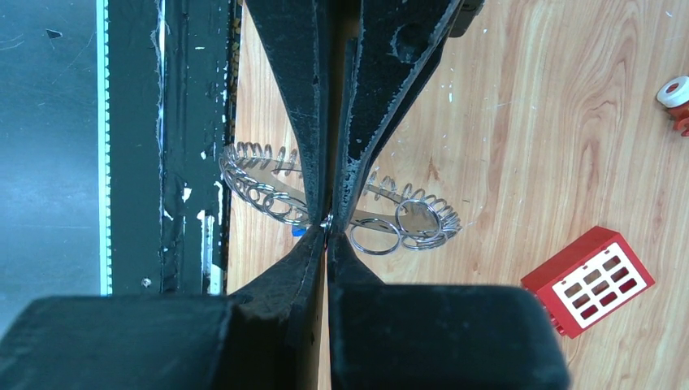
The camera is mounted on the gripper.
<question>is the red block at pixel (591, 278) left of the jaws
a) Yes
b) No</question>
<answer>b)</answer>
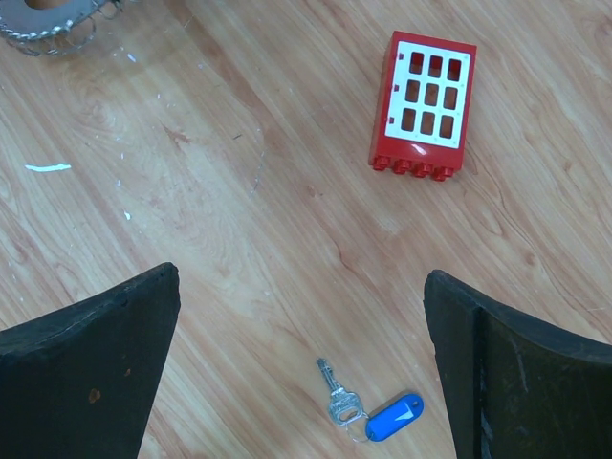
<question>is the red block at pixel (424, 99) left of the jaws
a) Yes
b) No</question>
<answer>b)</answer>
